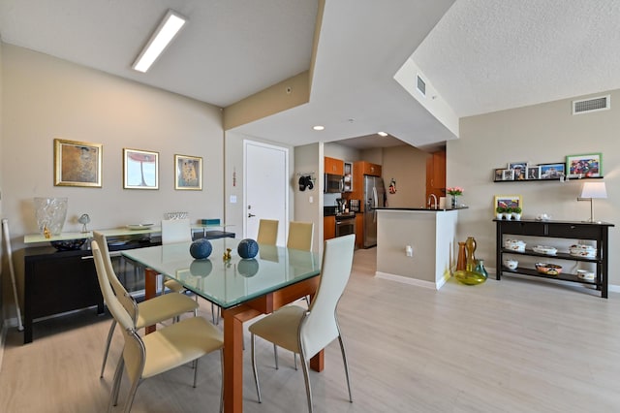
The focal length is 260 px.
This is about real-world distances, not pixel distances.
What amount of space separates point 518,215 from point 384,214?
6.34ft

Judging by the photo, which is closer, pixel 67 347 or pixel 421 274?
pixel 67 347

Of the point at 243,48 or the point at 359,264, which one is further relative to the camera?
the point at 359,264

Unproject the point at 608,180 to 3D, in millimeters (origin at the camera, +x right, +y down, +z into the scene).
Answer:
(3874, -333, 3396)

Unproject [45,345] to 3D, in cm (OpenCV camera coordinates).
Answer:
(-216, 113, 213)

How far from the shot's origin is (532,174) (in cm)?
381

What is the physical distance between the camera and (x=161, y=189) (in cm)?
344

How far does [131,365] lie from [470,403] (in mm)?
1814

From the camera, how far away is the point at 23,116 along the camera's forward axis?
2518 millimetres

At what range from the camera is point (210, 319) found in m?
2.60

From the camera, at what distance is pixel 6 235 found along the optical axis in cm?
230

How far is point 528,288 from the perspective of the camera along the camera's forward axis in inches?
137

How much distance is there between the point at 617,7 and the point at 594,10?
142mm

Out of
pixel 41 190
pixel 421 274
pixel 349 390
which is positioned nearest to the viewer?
pixel 349 390

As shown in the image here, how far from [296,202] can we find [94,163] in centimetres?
318

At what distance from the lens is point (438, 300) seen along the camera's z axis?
3.07 meters

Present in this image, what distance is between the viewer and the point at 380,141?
611 centimetres

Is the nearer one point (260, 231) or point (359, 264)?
point (260, 231)

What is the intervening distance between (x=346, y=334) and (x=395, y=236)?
6.31 ft

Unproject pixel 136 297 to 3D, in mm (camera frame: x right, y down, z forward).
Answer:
(-2130, 1109, 3209)

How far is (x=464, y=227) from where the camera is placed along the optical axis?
4379 millimetres

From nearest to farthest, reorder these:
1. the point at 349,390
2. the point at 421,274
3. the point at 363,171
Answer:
the point at 349,390
the point at 421,274
the point at 363,171

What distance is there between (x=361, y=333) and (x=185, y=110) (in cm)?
355
